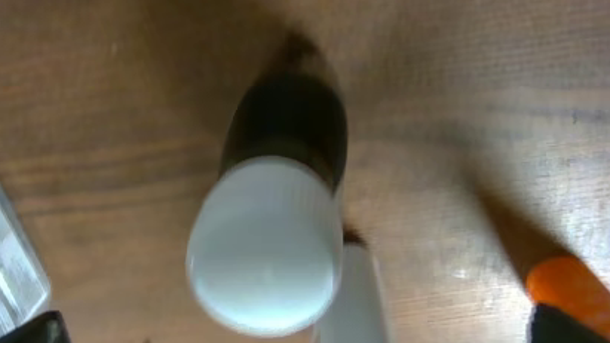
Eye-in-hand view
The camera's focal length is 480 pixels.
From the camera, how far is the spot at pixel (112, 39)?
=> The camera depth at the spot at pixel (112, 39) is 18.4 centimeters.
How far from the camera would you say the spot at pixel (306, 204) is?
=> The camera is separated from the spot at pixel (306, 204) by 9.2 centimeters.
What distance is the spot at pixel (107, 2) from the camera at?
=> Relative to the camera, the spot at pixel (107, 2) sits at a depth of 17.9 centimeters.
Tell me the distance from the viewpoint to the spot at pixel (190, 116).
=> The range from the camera to the spot at pixel (190, 116) is 19.5 centimeters.
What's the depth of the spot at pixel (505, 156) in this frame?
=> The spot at pixel (505, 156) appears at a camera distance of 19.8 centimeters.
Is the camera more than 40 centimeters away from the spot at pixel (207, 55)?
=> no
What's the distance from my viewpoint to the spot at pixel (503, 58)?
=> From where the picture was taken, the spot at pixel (503, 58) is about 18.4 centimeters away.
